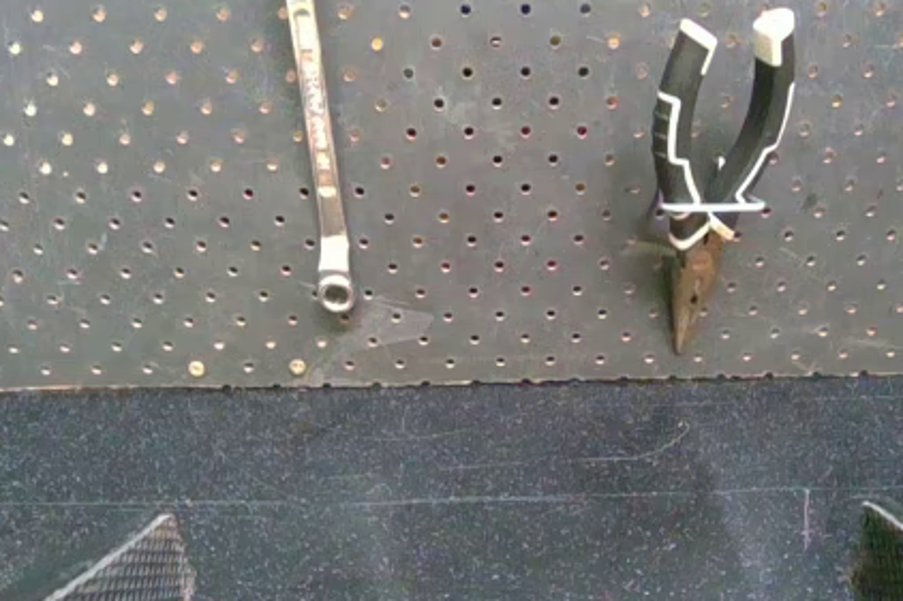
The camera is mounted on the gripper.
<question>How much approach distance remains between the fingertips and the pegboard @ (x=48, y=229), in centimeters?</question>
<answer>approximately 22.3 cm</answer>
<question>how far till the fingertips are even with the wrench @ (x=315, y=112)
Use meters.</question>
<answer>approximately 0.229 m</answer>
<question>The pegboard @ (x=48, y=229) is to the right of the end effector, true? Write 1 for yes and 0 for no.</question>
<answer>0</answer>
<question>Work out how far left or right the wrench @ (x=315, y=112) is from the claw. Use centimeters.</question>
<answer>left 9.7 cm</answer>
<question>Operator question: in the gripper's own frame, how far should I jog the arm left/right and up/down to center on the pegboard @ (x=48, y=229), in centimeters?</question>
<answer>left 23.3 cm and down 4.5 cm</answer>
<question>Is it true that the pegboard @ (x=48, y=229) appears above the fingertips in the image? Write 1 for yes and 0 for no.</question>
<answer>1</answer>
